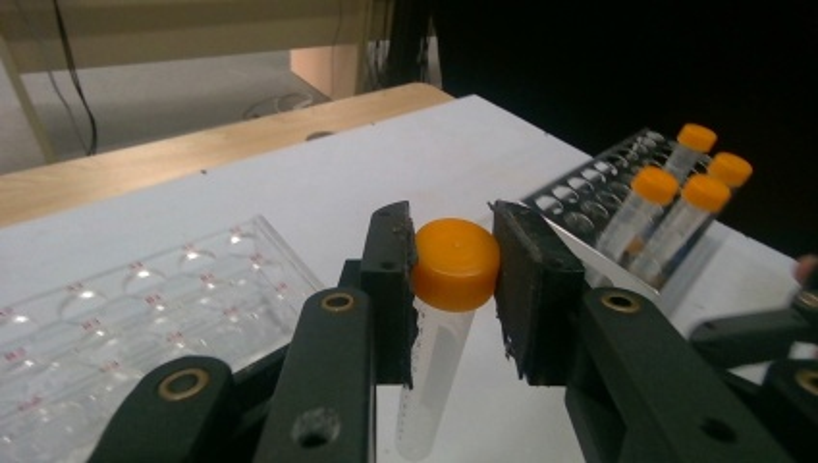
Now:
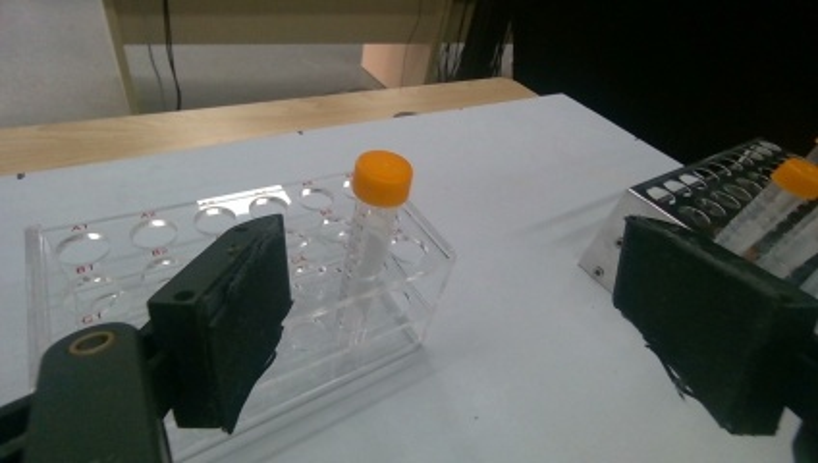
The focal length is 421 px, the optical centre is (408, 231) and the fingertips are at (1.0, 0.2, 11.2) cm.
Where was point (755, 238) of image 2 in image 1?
[628, 240]
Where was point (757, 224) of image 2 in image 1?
[629, 227]
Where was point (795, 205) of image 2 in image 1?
[654, 209]
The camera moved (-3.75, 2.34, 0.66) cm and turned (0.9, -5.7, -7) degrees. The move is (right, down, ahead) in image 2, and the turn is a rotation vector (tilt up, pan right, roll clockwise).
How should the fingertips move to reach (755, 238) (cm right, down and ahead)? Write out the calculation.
Same point in image 1: (628, 240)
Lens distortion: small
Corrected for the turn = (628, 240) rotated by (-0.9, 5.7, 7) degrees = (681, 278)
Disparity in x = 681 - 755 = -74 px
Pixels from centre = 681 - 408 = 273 px
Depth = (focal length * move right - pixels from centre * move ahead) / disparity = (421 * (-3.75) - 273 * 0.66) / (-74) = (-1578.75 - 180.18) / (-74) = -1758.93 / (-74) = 23.8 cm
Right of the camera: about 19.9 cm
Down from the camera: about 0.4 cm
From the fingertips = (right, down, depth) - fingertips = (19.9, 0.4, 23.8) - (1.0, 0.2, 11.2) = (18.9, 0.2, 12.6) cm
Is that point where the fingertips would close? no
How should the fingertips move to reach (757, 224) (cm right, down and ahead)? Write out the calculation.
Same point in image 1: (629, 227)
Lens distortion: small
Corrected for the turn = (629, 227) rotated by (-0.9, 5.7, 7) degrees = (684, 265)
Disparity in x = 684 - 757 = -73 px
Pixels from centre = 684 - 408 = 276 px
Depth = (focal length * move right - pixels from centre * move ahead) / disparity = (421 * (-3.75) - 276 * 0.66) / (-73) = (-1578.75 - 182.16) / (-73) = -1760.91 / (-73) = 24.1 cm
Right of the camera: about 20.2 cm
Down from the camera: about -0.4 cm
From the fingertips = (right, down, depth) - fingertips = (20.2, -0.4, 24.1) - (1.0, 0.2, 11.2) = (19.2, -0.6, 12.9) cm
Is that point where the fingertips would close? no
